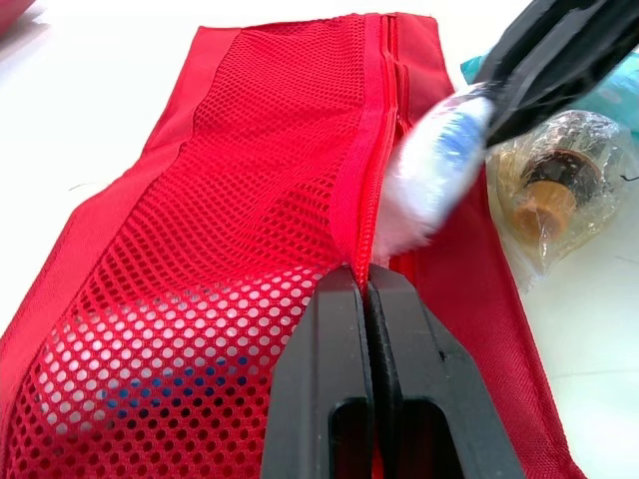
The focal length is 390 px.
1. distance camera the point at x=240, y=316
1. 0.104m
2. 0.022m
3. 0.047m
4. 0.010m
1
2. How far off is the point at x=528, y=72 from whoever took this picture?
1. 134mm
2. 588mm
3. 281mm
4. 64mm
1
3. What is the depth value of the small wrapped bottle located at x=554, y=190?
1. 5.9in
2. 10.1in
1
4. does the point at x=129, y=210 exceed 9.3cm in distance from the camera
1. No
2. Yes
2
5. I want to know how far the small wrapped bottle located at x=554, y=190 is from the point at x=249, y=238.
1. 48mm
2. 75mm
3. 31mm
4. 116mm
4
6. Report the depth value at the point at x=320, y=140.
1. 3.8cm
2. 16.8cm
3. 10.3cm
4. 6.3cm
2
